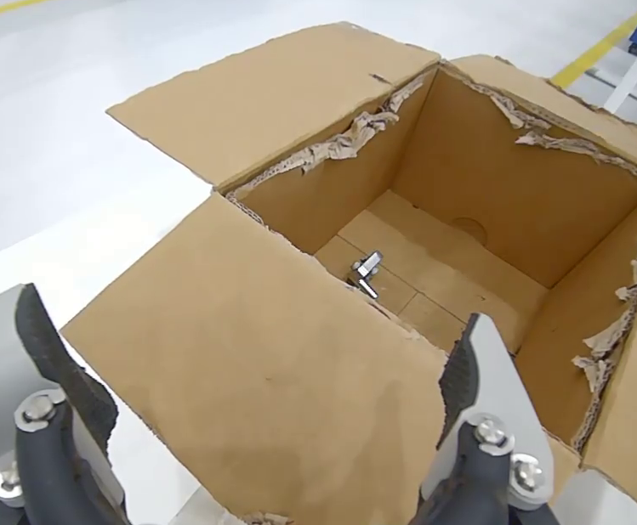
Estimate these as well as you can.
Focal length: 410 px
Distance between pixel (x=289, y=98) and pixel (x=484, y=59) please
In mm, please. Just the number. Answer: 263
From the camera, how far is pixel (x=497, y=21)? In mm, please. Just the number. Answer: 2877
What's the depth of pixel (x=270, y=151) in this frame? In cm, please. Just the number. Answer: 28.1
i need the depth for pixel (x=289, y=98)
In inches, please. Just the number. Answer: 13.1
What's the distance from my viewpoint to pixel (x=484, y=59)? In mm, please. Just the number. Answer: 477
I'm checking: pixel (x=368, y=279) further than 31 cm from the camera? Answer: Yes
